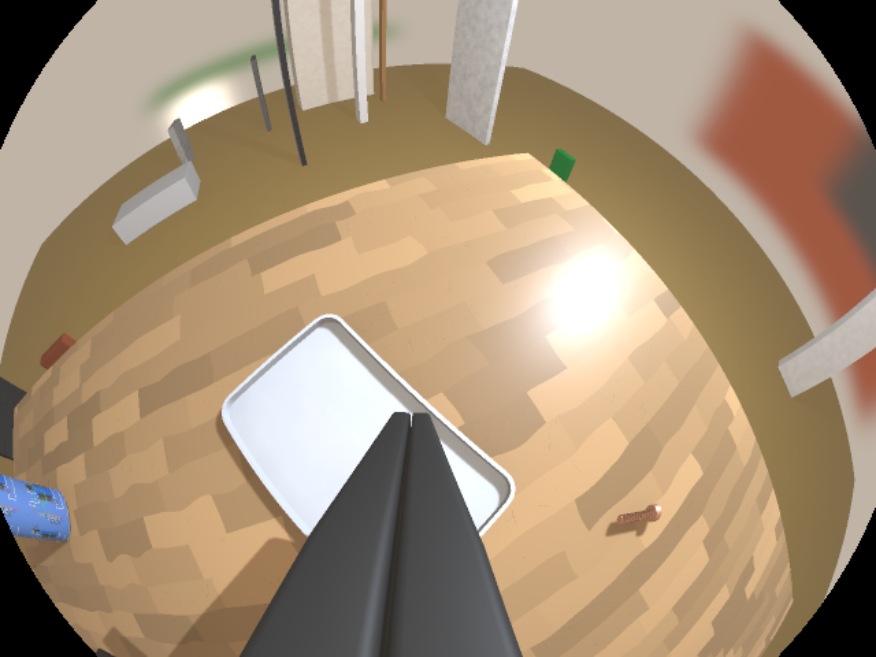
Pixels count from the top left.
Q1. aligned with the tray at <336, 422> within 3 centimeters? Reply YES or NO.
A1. NO

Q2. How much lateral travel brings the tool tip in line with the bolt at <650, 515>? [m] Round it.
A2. right by 0.18 meters

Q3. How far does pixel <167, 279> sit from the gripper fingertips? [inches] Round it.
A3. 13 inches

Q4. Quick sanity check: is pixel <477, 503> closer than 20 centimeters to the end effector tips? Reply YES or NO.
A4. YES

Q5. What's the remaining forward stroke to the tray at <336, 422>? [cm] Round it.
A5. 6 centimeters

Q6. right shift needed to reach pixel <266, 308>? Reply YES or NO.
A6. NO

